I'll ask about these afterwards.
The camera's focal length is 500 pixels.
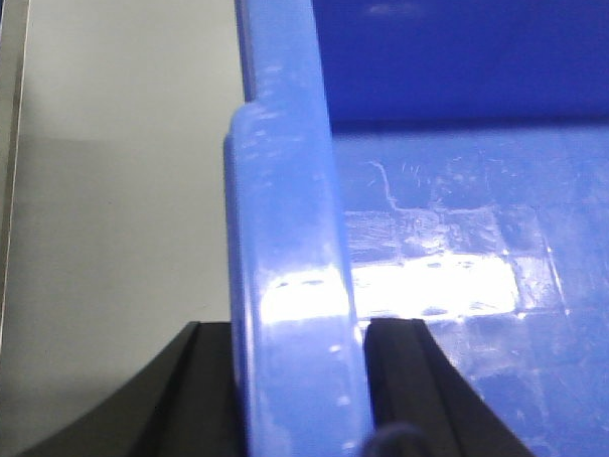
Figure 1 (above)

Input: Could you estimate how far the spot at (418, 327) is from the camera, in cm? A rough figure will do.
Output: 9
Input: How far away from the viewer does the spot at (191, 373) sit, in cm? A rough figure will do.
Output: 9
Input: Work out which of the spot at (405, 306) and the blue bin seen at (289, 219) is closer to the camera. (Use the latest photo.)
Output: blue bin seen at (289, 219)
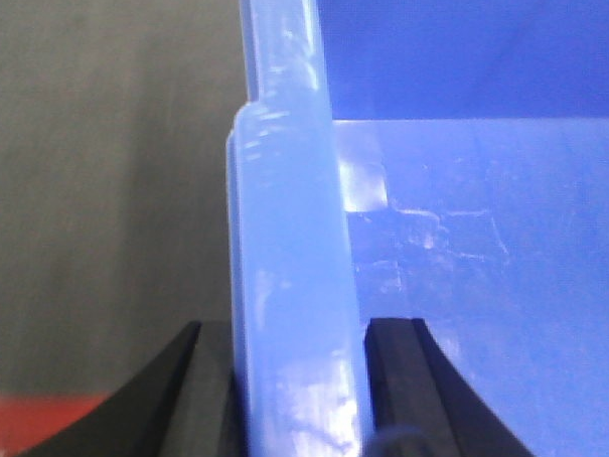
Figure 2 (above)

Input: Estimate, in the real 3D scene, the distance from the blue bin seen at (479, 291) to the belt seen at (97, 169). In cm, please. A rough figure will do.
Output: 39
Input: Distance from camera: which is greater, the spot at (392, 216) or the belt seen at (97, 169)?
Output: belt seen at (97, 169)
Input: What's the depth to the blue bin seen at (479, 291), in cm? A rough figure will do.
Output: 29
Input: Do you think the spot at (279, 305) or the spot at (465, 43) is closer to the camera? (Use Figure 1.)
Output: spot at (279, 305)
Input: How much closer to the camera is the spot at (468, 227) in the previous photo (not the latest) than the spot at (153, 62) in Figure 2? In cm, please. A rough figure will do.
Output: 30
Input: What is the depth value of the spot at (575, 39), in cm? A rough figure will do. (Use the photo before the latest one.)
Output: 25
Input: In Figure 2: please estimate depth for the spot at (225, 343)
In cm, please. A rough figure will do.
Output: 10
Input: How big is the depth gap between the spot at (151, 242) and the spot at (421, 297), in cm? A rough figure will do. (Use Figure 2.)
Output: 18
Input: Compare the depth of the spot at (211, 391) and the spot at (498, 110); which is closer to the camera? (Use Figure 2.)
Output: spot at (211, 391)
